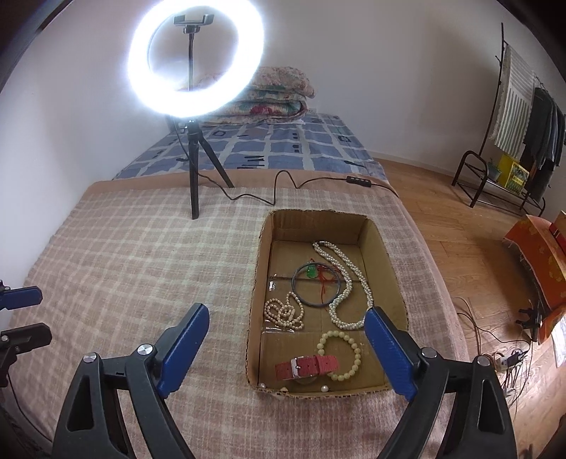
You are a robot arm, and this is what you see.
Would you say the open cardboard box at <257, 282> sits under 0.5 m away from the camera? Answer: yes
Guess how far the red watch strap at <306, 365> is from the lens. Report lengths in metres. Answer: 0.180 m
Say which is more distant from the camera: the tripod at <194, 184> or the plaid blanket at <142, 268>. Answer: the tripod
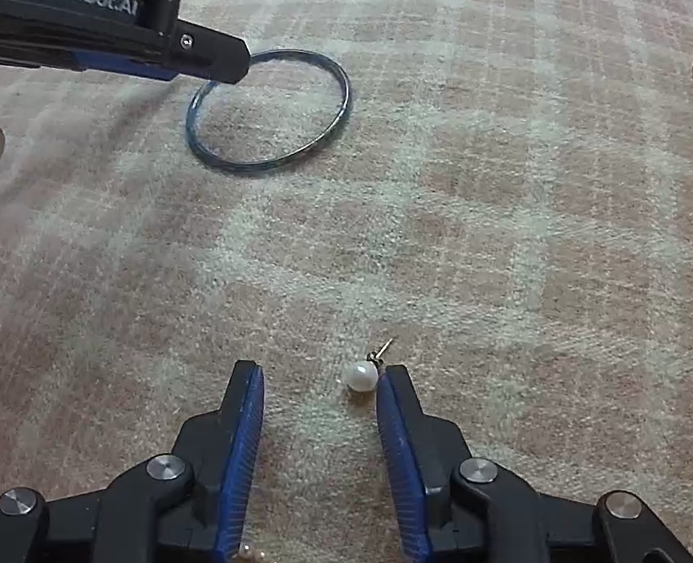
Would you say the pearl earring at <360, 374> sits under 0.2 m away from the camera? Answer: yes
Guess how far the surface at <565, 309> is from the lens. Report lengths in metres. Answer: 0.139 m
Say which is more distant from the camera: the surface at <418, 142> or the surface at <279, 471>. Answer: the surface at <418, 142>
